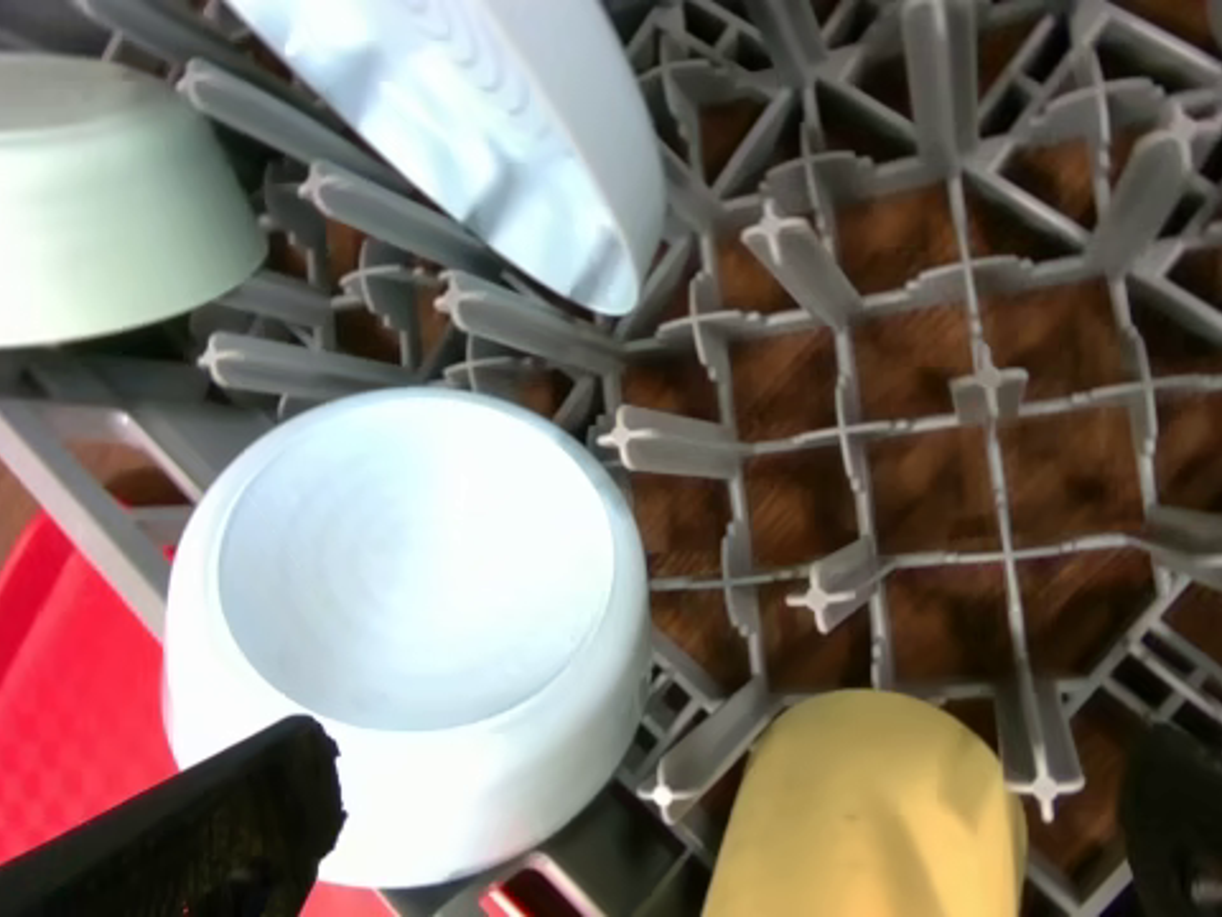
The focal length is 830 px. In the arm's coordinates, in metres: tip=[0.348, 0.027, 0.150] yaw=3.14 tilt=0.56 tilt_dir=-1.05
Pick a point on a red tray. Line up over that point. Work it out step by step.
Red tray: pixel (39, 727)
Where the gripper would land: (879, 605)
Gap right in the picture: about -0.360 m
Gap up in the picture: about -0.072 m
Picture right, in the arm's axes = (cos(yaw), sin(yaw)) = (cos(3.14), sin(3.14)) = (-1.000, 0.002)
Picture up, in the arm's axes = (-sin(yaw), cos(yaw)) = (-0.002, -1.000)
Move = gap right * picture right + gap up * picture up = -0.360 * (-1.000, 0.002) + (-0.072) * (-0.002, -1.000) = (0.360, 0.071) m
New position = tip + move = (0.348, 0.027) + (0.360, 0.071) = (0.708, 0.098) m
Length of the move = sqrt(0.360^2 + 0.071^2) = 0.367 m
Lined up to begin with (within 0.02 m)? 0.367 >= 0.02, so no
